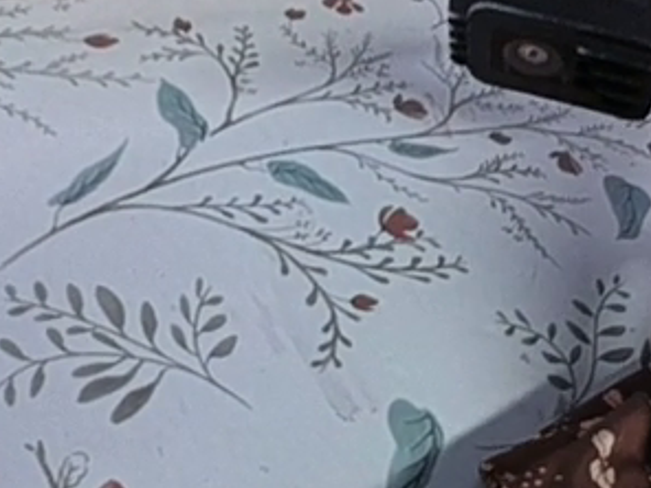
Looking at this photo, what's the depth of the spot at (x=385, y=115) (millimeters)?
227

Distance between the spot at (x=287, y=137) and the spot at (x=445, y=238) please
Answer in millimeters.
52

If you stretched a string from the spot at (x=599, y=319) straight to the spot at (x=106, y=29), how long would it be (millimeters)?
168

